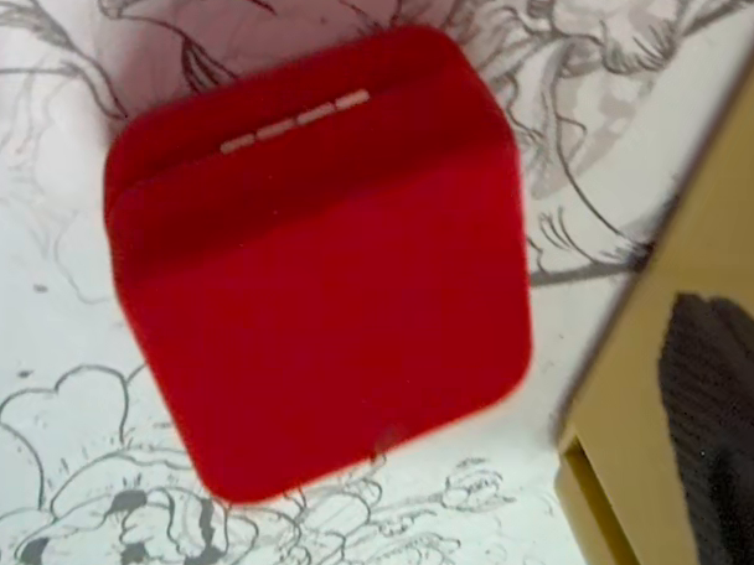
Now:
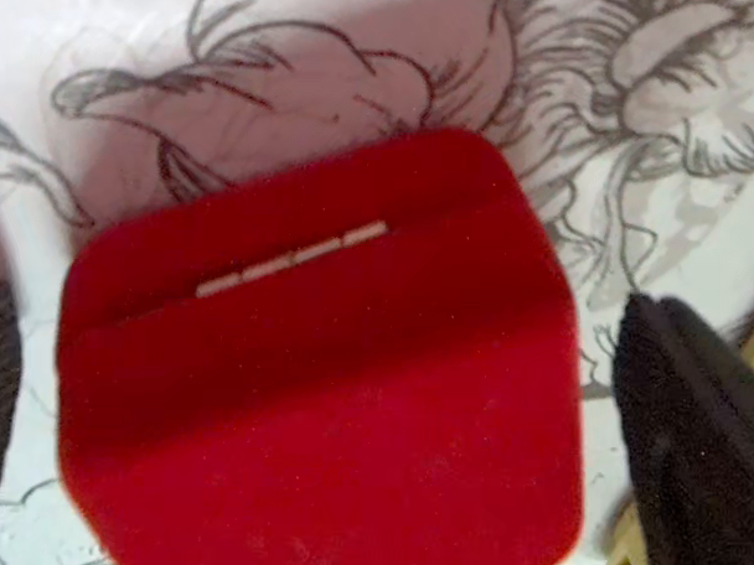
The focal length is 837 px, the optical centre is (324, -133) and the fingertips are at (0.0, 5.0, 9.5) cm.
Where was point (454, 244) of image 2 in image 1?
[422, 99]
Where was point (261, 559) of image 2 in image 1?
[274, 374]
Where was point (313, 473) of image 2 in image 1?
[316, 290]
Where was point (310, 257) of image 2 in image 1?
[310, 119]
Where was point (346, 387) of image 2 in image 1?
[342, 209]
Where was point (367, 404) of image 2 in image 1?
[358, 225]
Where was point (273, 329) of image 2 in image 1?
[280, 169]
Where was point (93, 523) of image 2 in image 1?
[138, 332]
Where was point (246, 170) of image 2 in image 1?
[250, 66]
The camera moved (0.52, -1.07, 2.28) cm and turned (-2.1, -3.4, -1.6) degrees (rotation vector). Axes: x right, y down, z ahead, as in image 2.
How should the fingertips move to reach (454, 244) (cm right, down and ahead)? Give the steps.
Match in image 1: (422, 99)
Lens distortion: small
Corrected for the turn = (422, 99) rotated by (2.1, 3.4, 1.6) degrees = (465, 71)
Shift in y = 71 - 244 = -173 px
Pixels from centre = 71 - (-133) = 204 px
Depth = (focal length × move down - pixels from centre × move ahead) / shift = (837 × (-1.07) - 204 × 2.28) / (-173) = (-895.59 - 465.12) / (-173) = -1360.71 / (-173) = 7.9 cm
Right of the camera ≈ 1.2 cm
Down from the camera ≈ 3.3 cm
Offset = (right, down, depth) - fingertips = (1.2, 3.3, 7.9) - (0.0, 5.0, 9.5) = (1.2, -1.7, -1.6) cm
Would the fingertips close on that exact spot? no
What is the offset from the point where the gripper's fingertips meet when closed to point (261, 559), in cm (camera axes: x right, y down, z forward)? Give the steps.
Match in image 1: (274, 374)
Lens distortion: small
Corrected for the turn = (274, 374) rotated by (2.1, 3.4, 1.6) degrees = (311, 331)
Shift in y = 331 - 559 = -228 px
Pixels from centre = 331 - (-133) = 464 px
Depth = (focal length × move down - pixels from centre × move ahead) / shift = (837 × (-1.07) - 464 × 2.28) / (-228) = (-895.59 - 1057.92) / (-228) = -1953.51 / (-228) = 8.6 cm
Right of the camera ≈ -0.6 cm
Down from the camera ≈ 6.7 cm
Offset = (right, down, depth) - fingertips = (-0.6, 6.7, 8.6) - (0.0, 5.0, 9.5) = (-0.6, 1.7, -0.9) cm
Would the fingertips close on that exact spot? maybe
